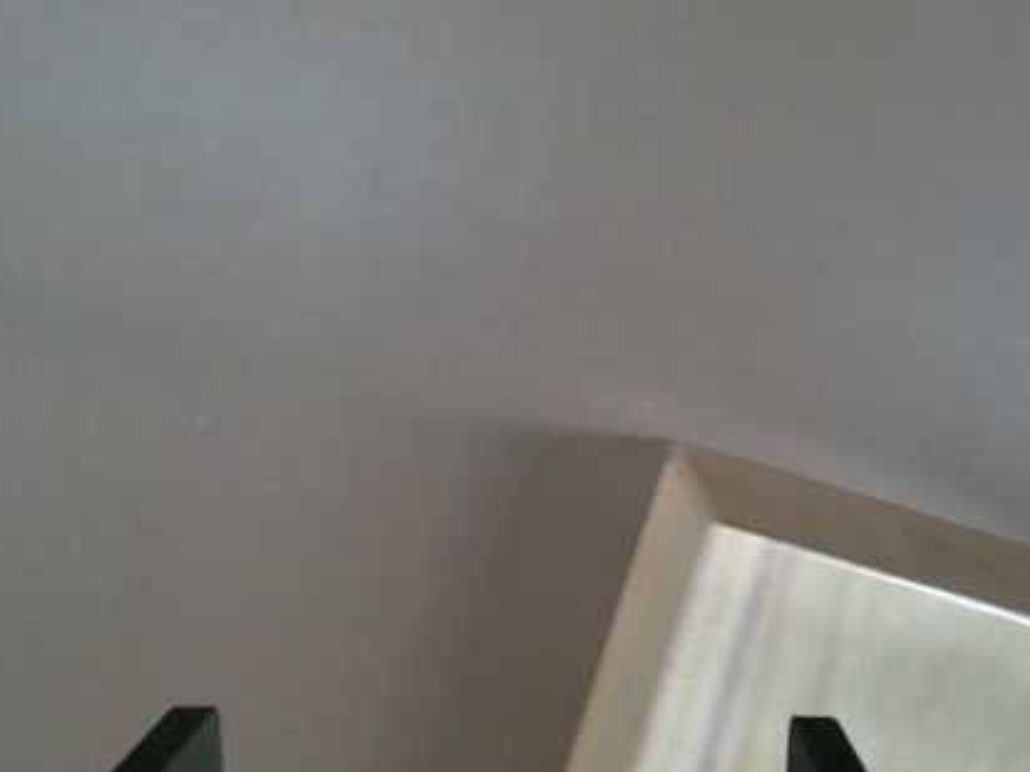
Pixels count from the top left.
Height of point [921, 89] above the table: 0.0 centimeters
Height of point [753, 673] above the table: 21.4 centimeters
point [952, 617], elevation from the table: 21.4 centimeters
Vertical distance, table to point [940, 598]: 21.4 centimeters
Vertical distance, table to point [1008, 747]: 21.3 centimeters
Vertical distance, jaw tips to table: 48.5 centimeters
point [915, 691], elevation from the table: 21.4 centimeters
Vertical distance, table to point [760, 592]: 21.4 centimeters
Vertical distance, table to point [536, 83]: 0.0 centimeters
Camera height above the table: 64.0 centimeters
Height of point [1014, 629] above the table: 21.4 centimeters
